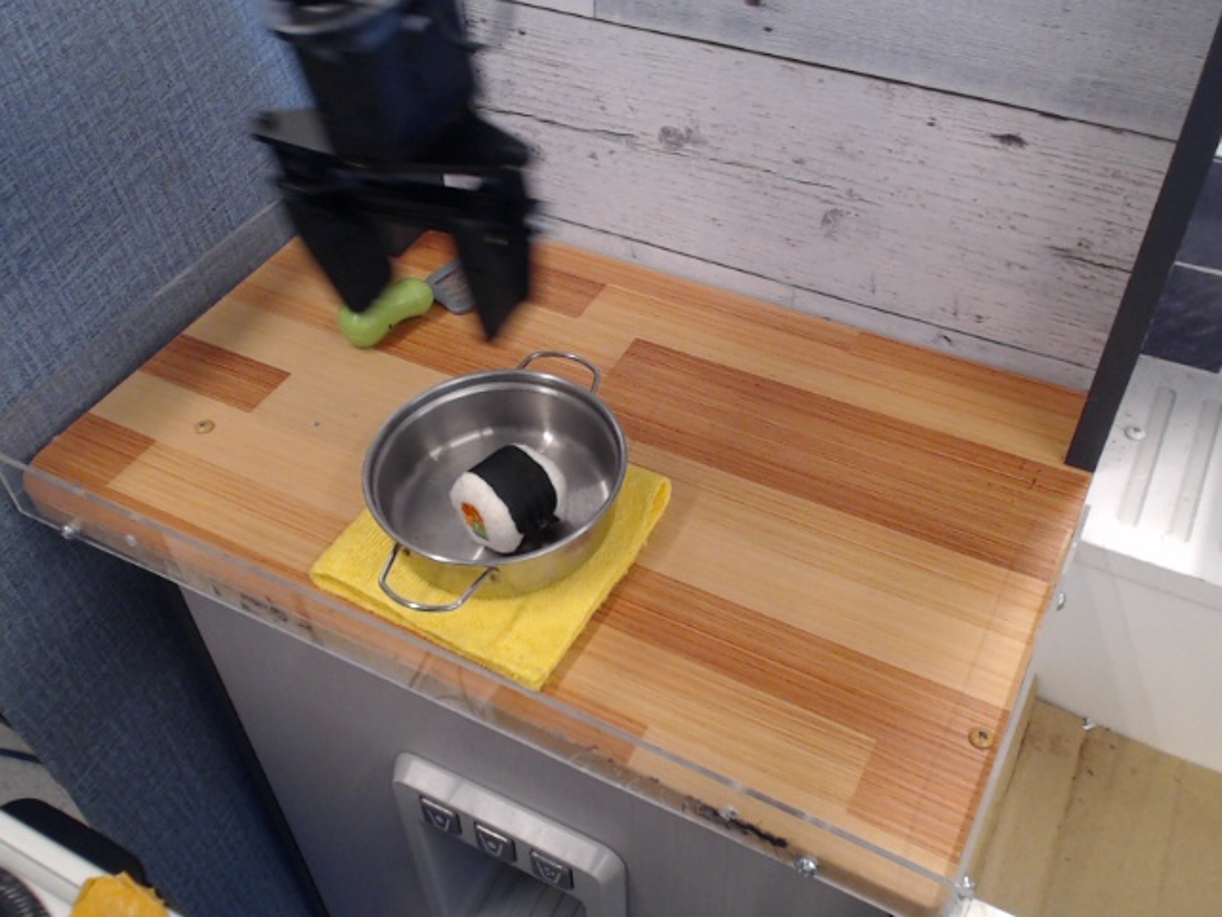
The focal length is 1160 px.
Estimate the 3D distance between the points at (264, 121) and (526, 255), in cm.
9.4
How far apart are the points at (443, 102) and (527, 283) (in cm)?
6.5
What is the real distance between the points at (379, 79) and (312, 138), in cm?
4.7
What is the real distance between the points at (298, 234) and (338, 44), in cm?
8.6
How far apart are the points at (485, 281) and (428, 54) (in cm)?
6.8
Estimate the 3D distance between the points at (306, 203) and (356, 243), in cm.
2.8
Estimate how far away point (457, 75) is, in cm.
35.6
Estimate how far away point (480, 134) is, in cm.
34.7
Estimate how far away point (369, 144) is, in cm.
34.2
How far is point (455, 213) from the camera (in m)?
0.357
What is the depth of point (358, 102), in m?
0.331
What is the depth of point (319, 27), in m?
0.310
